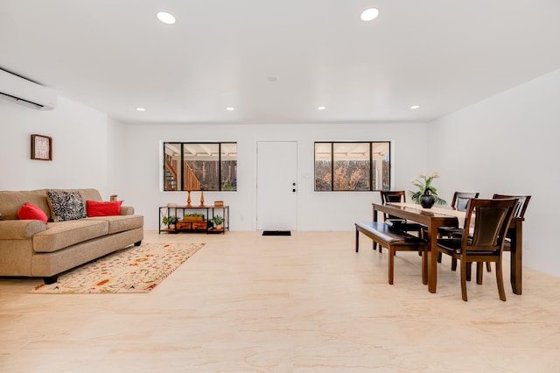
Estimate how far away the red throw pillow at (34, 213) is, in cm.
296.1
